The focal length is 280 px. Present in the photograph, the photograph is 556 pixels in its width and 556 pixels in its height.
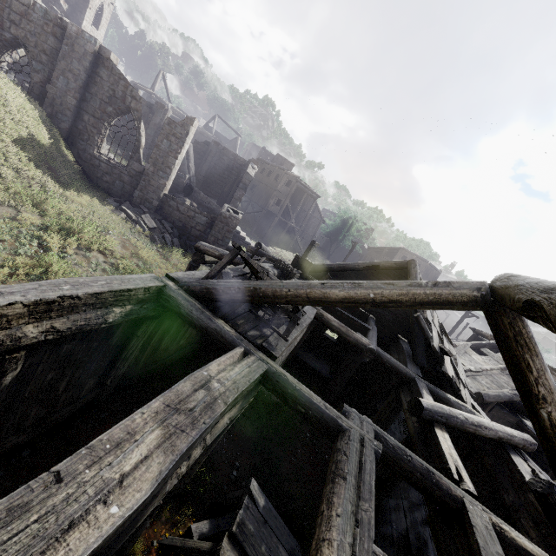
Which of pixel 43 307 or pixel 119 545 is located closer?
pixel 119 545

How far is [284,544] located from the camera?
18.8 feet

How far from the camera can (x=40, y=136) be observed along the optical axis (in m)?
12.2

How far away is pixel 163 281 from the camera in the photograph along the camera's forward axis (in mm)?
5301

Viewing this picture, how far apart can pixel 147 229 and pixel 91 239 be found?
174 inches

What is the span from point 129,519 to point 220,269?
4.74 metres

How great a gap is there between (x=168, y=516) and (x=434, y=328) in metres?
9.43

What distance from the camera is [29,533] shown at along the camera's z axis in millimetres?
1658

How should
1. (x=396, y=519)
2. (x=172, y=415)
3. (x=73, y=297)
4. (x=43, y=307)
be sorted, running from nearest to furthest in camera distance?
(x=172, y=415) → (x=43, y=307) → (x=73, y=297) → (x=396, y=519)

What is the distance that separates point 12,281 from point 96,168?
1082 cm

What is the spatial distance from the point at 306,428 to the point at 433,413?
14.2ft

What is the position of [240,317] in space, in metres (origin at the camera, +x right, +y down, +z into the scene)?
(-0.82, 0.86, 6.04)

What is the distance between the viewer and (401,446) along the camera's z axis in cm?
470

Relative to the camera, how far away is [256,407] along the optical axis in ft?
28.1

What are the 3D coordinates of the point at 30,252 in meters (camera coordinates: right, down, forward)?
(-7.65, -0.79, 8.60)

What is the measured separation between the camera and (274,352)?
526 cm

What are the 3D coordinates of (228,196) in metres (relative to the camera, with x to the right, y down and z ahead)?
(-4.84, -8.02, 27.44)

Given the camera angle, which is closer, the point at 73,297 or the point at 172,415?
the point at 172,415

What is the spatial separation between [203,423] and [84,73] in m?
18.3

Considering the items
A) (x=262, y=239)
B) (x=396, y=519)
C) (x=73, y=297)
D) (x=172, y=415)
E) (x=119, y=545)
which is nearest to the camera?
(x=119, y=545)

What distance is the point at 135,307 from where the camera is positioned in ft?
16.1

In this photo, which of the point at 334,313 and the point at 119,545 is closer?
the point at 119,545

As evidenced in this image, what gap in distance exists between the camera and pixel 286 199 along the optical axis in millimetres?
38156
